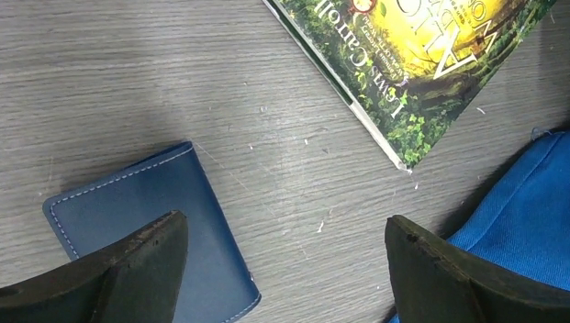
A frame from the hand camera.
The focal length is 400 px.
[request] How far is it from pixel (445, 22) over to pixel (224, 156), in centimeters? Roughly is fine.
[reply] About 16 cm.
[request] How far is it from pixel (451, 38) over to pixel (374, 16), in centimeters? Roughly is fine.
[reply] About 6 cm.
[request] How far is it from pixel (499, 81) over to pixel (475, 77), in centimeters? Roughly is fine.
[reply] About 4 cm.
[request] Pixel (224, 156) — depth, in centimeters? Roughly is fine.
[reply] About 22 cm.
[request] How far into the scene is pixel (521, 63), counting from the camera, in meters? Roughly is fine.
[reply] About 0.30 m.
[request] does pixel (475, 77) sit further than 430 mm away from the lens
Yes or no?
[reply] No.
